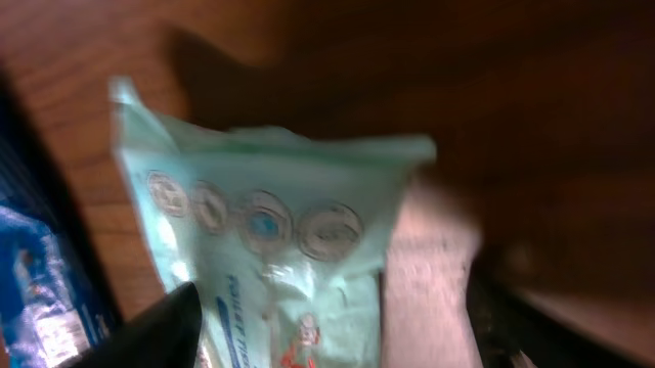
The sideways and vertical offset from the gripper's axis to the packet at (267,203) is 1.2 cm to the left and 3.8 cm up.
